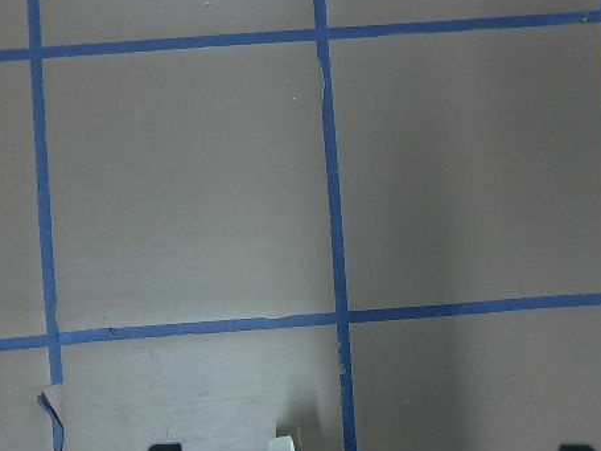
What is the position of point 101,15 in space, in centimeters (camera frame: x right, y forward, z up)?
(-16.6, 52.0, 17.5)

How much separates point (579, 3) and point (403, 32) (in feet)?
0.495

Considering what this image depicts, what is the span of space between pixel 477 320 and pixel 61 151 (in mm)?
374

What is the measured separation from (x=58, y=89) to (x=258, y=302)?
9.56 inches

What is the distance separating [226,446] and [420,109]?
32.4cm

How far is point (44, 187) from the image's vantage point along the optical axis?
0.516 metres

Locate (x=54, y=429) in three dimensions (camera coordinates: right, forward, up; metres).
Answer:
(-0.203, 0.508, -0.168)

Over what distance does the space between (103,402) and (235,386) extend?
0.110 meters

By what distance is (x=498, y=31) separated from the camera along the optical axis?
0.515 metres

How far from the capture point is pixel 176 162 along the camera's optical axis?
515 millimetres

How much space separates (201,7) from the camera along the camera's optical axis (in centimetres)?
51.9

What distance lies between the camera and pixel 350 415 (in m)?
0.505

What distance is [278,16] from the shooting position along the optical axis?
1.700 feet

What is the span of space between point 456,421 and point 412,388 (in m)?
0.046

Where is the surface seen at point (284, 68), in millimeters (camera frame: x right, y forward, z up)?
(-13, 516, 131)

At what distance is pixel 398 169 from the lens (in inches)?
20.15

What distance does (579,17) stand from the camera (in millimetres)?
514

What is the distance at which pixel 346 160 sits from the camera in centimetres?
51.3
